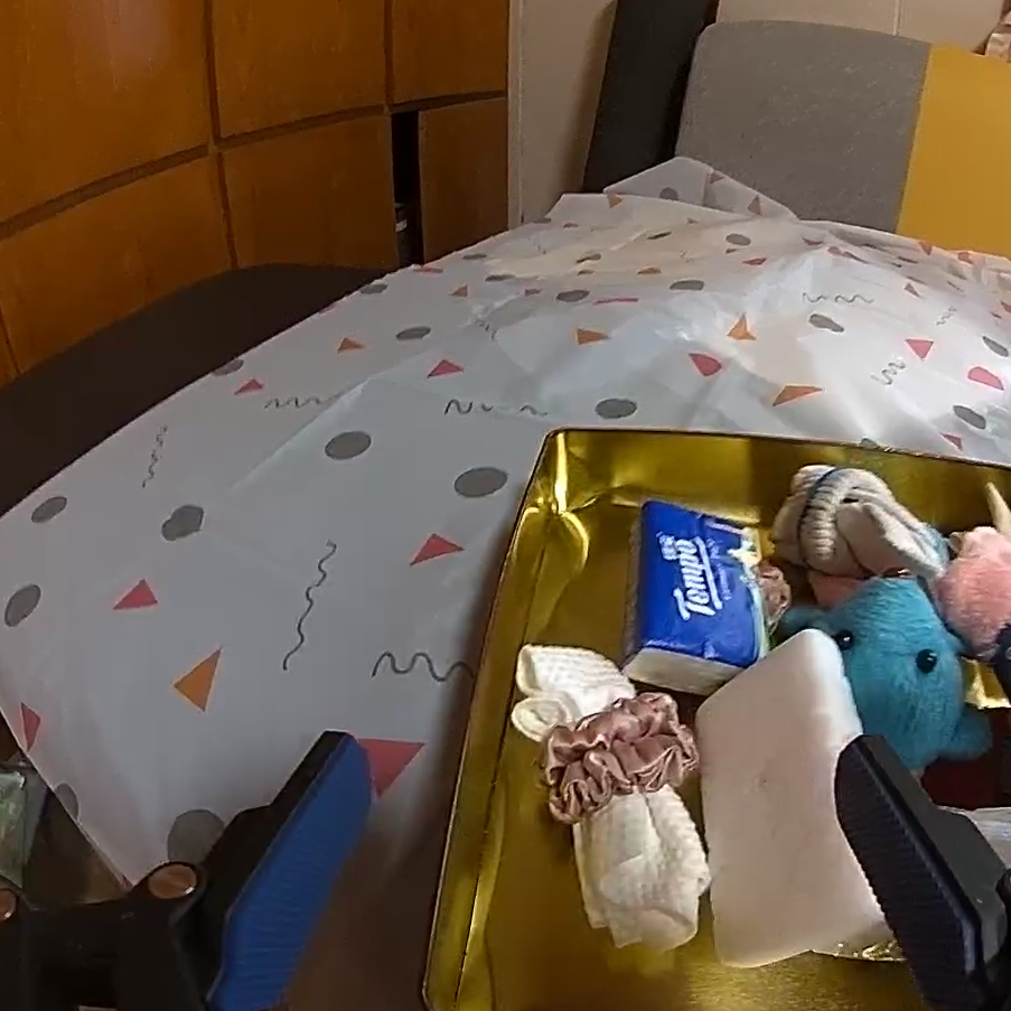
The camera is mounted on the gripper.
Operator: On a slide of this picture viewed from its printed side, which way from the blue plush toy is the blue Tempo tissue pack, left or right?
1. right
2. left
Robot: 2
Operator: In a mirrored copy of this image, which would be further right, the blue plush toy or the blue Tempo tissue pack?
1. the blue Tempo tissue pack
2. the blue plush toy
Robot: 1
